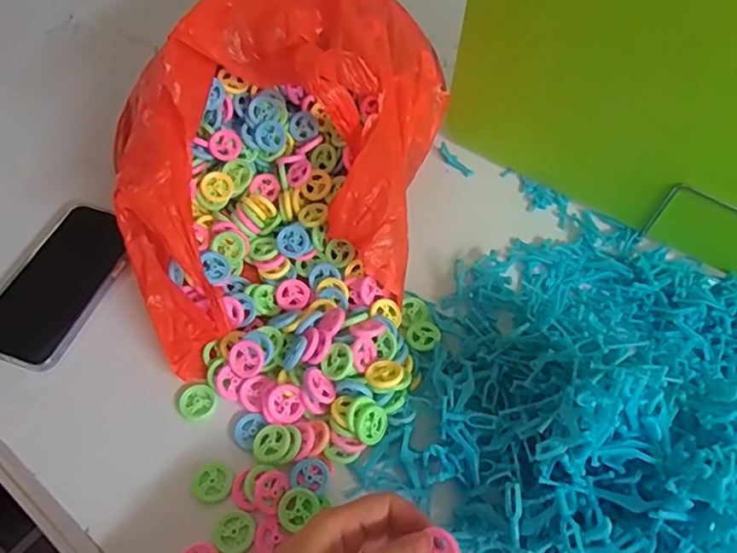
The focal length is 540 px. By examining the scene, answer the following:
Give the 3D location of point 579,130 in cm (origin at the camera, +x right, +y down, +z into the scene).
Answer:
(24.5, -16.9, 62.2)

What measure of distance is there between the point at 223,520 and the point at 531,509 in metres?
0.216

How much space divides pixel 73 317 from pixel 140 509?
0.586 ft

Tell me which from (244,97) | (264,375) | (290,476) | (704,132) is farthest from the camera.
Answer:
(704,132)

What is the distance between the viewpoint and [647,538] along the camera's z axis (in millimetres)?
327

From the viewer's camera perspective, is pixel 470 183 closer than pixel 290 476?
No

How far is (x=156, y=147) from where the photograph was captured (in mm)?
431

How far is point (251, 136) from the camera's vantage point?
51.7 cm

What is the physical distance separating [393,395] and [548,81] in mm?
394

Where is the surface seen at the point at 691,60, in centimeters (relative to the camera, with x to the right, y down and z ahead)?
(33.9, -22.7, 56.3)

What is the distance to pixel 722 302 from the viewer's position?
486mm

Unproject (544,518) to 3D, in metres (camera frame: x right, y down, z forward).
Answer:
(0.114, 0.156, 0.346)

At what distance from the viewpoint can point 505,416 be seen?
1.308ft

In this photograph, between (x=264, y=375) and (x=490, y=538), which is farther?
(x=264, y=375)

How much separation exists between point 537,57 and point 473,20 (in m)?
0.092

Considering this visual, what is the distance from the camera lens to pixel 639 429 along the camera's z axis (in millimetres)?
353

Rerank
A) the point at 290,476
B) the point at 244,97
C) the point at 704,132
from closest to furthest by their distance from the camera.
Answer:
the point at 290,476
the point at 244,97
the point at 704,132

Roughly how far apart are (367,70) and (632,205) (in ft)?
1.199

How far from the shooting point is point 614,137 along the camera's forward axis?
0.620m

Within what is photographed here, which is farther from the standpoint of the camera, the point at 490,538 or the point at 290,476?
the point at 290,476

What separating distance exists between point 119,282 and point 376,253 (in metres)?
0.240

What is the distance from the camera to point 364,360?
438 millimetres

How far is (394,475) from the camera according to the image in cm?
40.6
